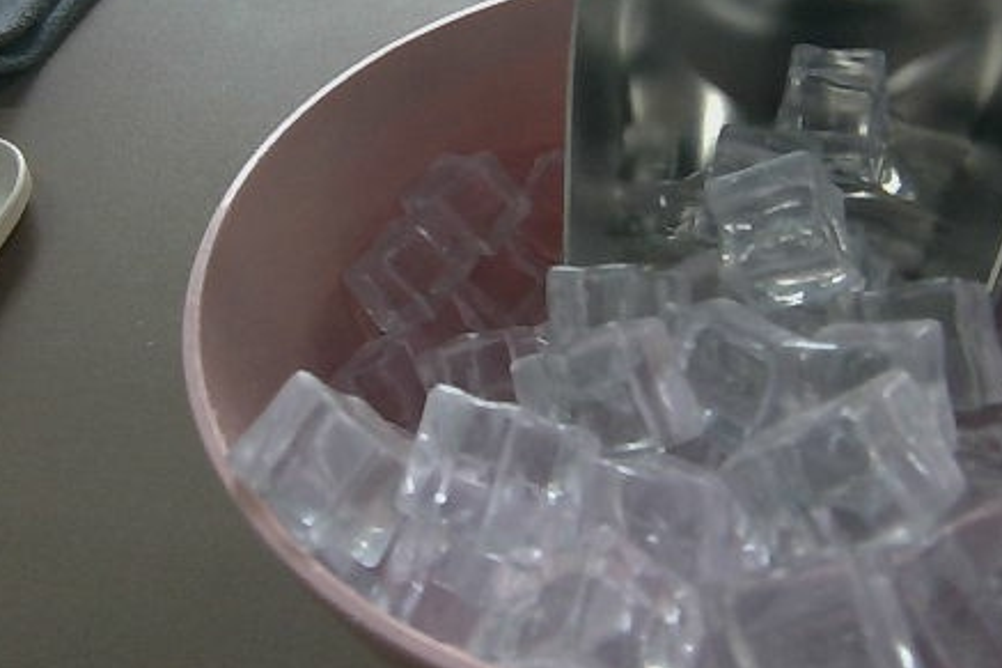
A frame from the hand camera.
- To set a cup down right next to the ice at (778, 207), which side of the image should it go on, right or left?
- right
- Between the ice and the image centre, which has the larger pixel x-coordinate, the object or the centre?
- the object
